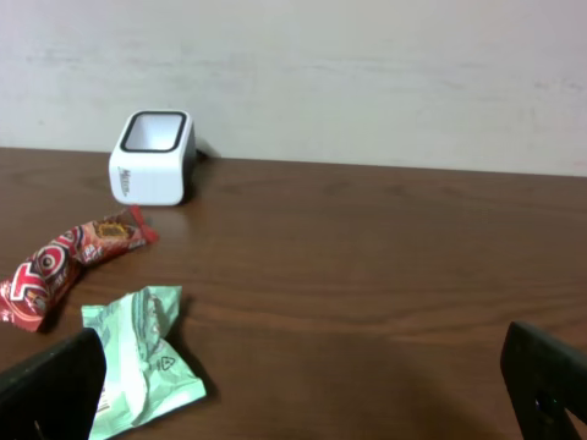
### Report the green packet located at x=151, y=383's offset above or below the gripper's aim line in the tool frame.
It's 11.8 centimeters down in the gripper's frame.

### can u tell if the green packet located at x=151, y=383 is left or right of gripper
Left.

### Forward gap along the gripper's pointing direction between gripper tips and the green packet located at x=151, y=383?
Roughly 10.3 centimeters ahead of the tips.

